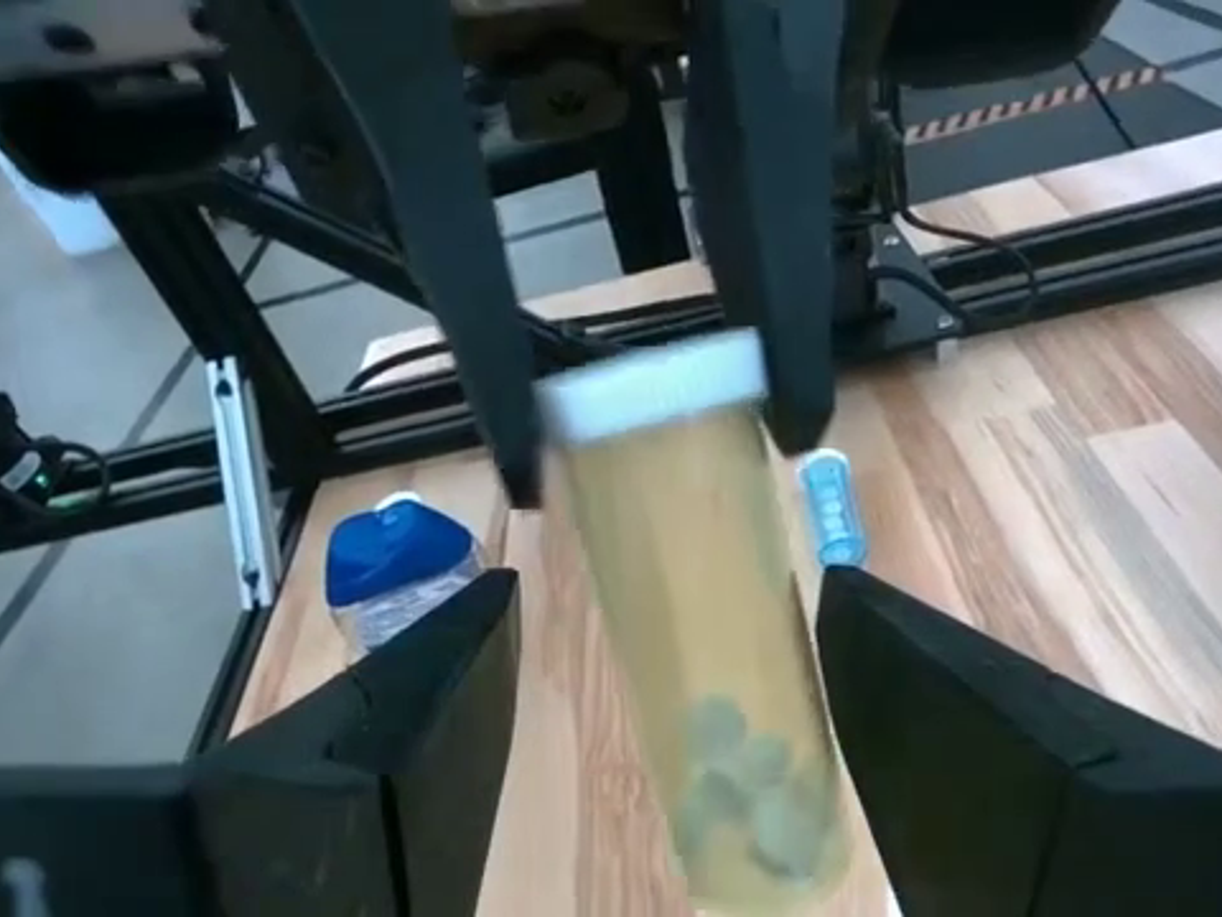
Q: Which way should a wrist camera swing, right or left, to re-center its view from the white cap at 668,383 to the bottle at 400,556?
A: left
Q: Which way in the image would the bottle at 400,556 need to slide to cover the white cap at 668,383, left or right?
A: right
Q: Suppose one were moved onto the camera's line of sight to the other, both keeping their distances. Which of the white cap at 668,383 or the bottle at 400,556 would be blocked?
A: the bottle
